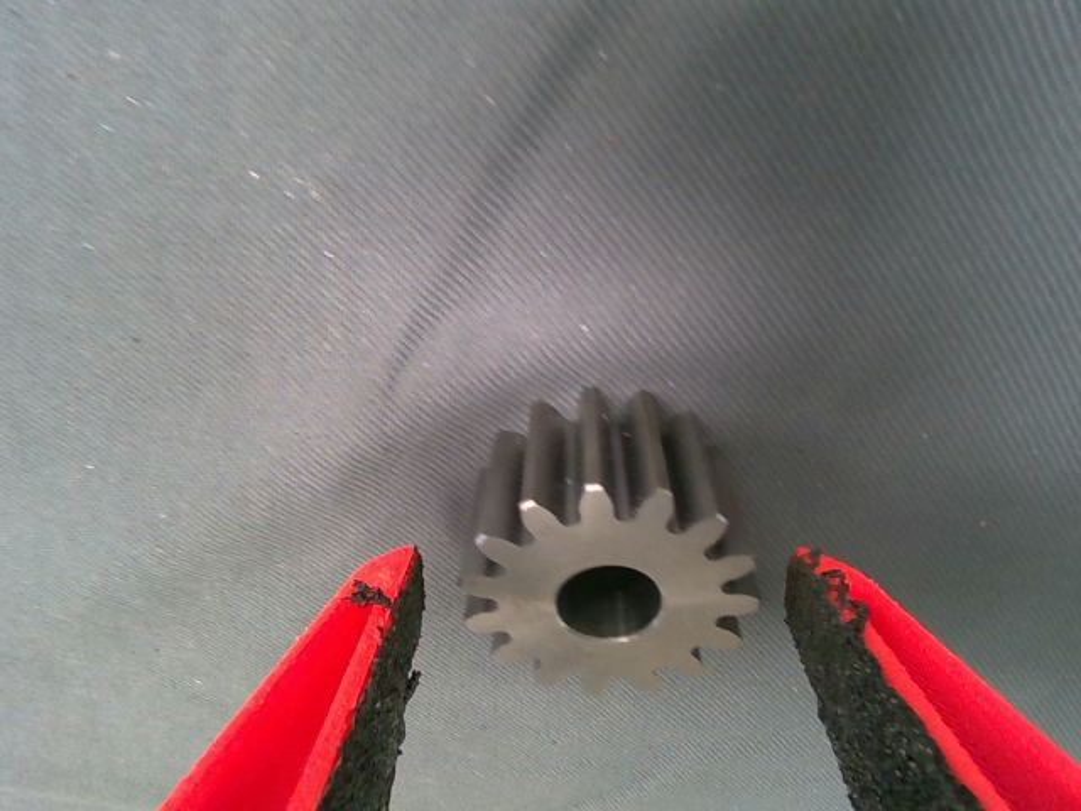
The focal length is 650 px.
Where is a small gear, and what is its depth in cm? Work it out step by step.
Position in the image: (602, 583)
Opposite edges: (597, 390), (616, 678)
Size in the image = √((616 − 597)² + (678 − 390)²) = 289 px
True size ≈ 4.3 cm
Distance from the camera = focal length × true size ÷ size in the image = 650 × 4.3 ÷ 289 = 9.7 cm
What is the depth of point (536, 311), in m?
0.093
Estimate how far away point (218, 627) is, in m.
0.132
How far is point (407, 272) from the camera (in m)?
0.090
